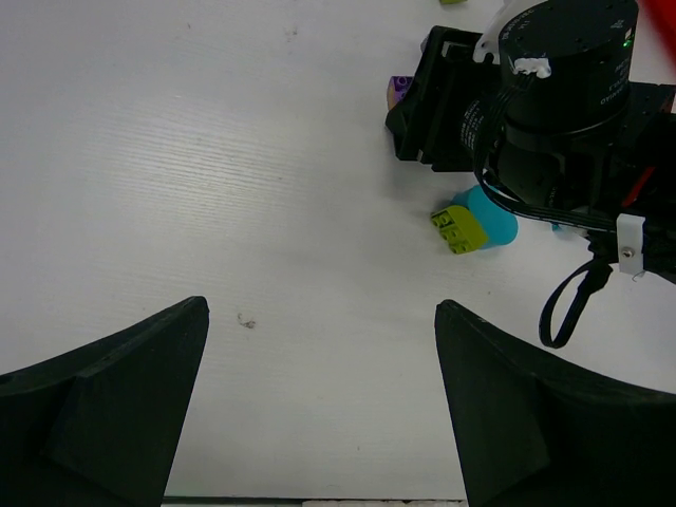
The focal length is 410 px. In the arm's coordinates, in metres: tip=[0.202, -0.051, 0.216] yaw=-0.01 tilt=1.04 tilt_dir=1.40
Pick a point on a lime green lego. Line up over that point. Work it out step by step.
Lime green lego: pixel (457, 228)
Where the gripper would land: (263, 312)
Offset right in the picture ~ 0.169 m
Offset up in the picture ~ 0.076 m
Picture right, in the arm's axes = (cos(yaw), sin(yaw)) = (cos(-0.01), sin(-0.01)) = (1.000, -0.010)
Picture up, in the arm's axes = (-sin(yaw), cos(yaw)) = (0.010, 1.000)
Move = offset right * picture right + offset up * picture up = 0.169 * (1.000, -0.010) + 0.076 * (0.010, 1.000) = (0.170, 0.074) m
New position = tip + move = (0.202, -0.051) + (0.170, 0.074) = (0.372, 0.023) m
Distance to move = sqrt(0.170**2 + 0.074**2) = 0.185 m
Lined up before the move (within 0.02 m)? 0.185 >= 0.02, so no
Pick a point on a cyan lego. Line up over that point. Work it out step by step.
Cyan lego: pixel (494, 217)
Where the gripper would land: (263, 312)
Offset right in the picture ~ 0.205 m
Offset up in the picture ~ 0.088 m
Picture right, in the arm's axes = (cos(yaw), sin(yaw)) = (cos(-0.01), sin(-0.01)) = (1.000, -0.010)
Picture up, in the arm's axes = (-sin(yaw), cos(yaw)) = (0.010, 1.000)
Move = offset right * picture right + offset up * picture up = 0.205 * (1.000, -0.010) + 0.088 * (0.010, 1.000) = (0.206, 0.086) m
New position = tip + move = (0.202, -0.051) + (0.206, 0.086) = (0.408, 0.035) m
Distance to move = sqrt(0.206**2 + 0.086**2) = 0.223 m
Lined up before the move (within 0.02 m)? 0.223 >= 0.02, so no
